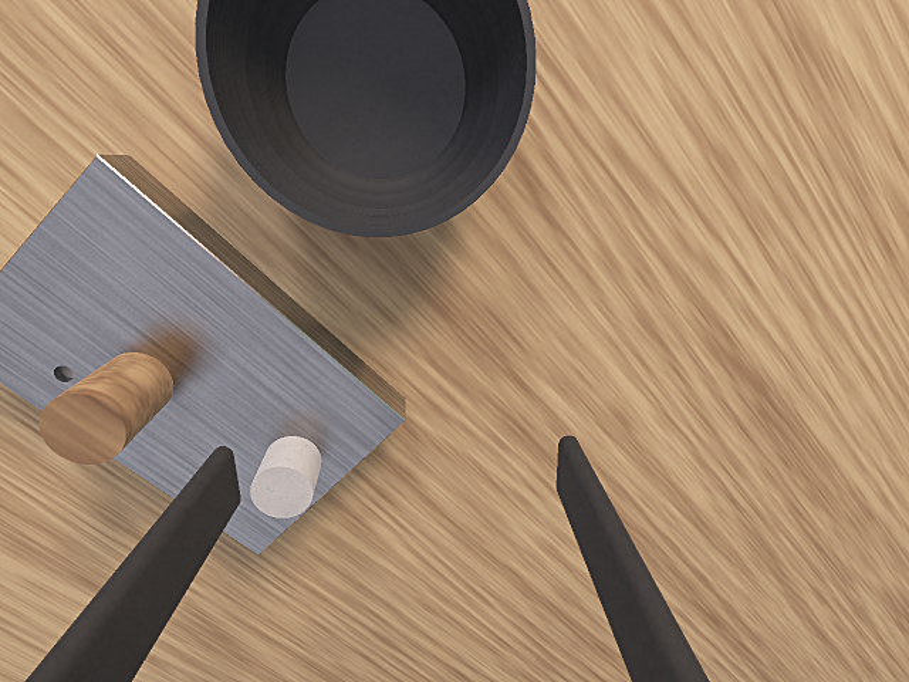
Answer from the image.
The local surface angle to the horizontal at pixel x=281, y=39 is 49°.
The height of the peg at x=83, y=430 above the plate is 3.3 cm.
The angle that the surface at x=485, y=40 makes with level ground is 60°.
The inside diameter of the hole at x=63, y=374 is 0.6 cm.
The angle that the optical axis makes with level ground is 70°.
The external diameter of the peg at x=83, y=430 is 2.3 cm.
